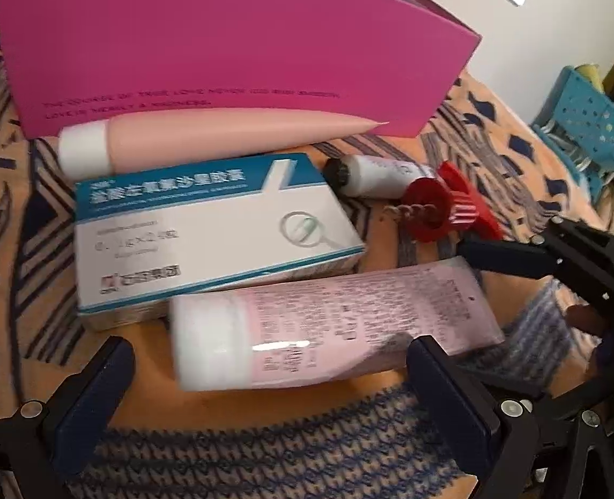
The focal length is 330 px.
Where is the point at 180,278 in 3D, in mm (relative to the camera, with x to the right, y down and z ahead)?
(-45, 10, 111)

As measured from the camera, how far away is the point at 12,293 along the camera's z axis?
9.7 centimetres

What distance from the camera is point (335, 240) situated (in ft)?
0.47

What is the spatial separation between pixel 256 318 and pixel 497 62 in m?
0.73

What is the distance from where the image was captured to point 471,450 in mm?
67

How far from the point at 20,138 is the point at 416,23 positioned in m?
0.25

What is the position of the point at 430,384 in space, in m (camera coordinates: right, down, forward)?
(0.040, 0.043, 0.094)

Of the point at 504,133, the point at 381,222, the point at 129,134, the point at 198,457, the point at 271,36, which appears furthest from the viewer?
the point at 504,133

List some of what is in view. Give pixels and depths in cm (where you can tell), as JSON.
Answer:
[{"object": "blue-and-white medicine box", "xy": [211, 232], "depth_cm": 12.6}, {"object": "turquoise chair", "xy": [591, 124]}, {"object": "white cap", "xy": [211, 343], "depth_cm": 9.2}, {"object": "peach tube", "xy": [227, 134], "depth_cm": 14.0}, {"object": "open magenta box", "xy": [227, 48], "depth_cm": 13.9}]

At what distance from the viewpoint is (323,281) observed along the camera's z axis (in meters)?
0.12

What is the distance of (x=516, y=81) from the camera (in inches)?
23.29

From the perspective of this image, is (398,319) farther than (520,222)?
No

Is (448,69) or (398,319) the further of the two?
(448,69)

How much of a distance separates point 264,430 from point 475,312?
108 millimetres

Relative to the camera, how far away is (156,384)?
104 millimetres

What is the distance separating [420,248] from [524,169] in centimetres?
24.1

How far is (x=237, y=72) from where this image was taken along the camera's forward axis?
0.15 m

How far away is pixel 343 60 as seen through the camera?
0.17m
